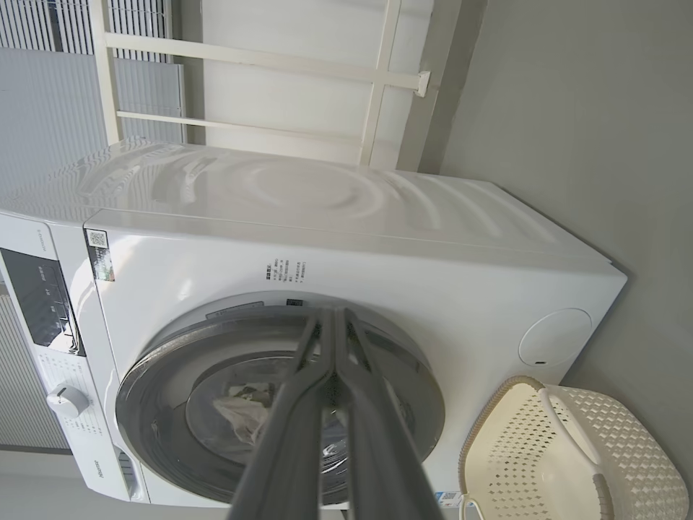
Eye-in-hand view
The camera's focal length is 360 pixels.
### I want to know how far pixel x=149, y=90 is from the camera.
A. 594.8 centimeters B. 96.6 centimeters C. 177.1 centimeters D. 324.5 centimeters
B

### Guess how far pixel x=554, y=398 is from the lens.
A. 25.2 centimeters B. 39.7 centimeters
B

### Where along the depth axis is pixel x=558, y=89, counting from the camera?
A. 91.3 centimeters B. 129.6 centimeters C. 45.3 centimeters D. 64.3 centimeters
D

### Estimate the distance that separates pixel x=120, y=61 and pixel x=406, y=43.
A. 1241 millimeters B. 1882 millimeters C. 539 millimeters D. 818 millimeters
D

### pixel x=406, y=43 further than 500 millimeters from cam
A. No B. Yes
B

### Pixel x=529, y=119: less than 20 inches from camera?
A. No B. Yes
A

